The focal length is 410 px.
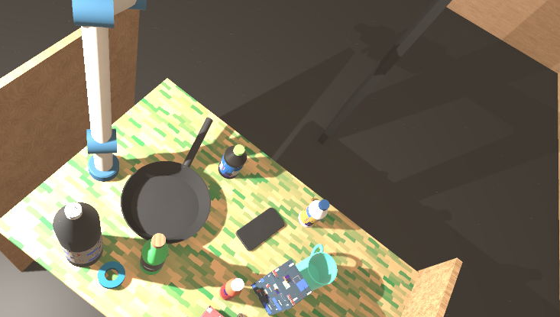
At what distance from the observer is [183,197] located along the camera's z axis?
46.55 inches

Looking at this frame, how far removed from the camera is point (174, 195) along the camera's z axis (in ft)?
3.855

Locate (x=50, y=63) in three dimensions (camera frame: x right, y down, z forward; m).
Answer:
(-0.566, -0.235, 1.008)

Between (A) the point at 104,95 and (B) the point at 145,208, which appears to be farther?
(B) the point at 145,208

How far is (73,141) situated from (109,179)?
36.8 centimetres

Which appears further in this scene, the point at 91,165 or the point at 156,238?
the point at 91,165

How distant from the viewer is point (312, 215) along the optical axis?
3.943ft

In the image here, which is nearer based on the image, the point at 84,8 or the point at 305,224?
the point at 84,8

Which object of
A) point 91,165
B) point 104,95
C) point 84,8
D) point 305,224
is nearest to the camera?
point 84,8

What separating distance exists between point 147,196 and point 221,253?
26.1cm

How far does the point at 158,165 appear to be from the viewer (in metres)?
1.165

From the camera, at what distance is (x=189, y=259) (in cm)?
111.5

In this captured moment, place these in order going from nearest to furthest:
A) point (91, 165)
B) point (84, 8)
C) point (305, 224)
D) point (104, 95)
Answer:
point (84, 8) → point (104, 95) → point (91, 165) → point (305, 224)

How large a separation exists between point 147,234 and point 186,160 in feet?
0.759

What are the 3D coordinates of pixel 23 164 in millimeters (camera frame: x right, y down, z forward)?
(-761, 18, 1208)

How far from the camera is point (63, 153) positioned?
1.386 metres

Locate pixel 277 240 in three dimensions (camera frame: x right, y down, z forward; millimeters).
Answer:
(-7, 243, 1226)

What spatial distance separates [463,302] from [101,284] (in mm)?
2186

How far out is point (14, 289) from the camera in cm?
174.3

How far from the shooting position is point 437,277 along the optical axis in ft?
4.010

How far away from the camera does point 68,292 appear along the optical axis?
5.922 feet

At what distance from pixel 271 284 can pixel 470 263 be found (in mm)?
2041

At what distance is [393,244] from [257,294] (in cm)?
155.2
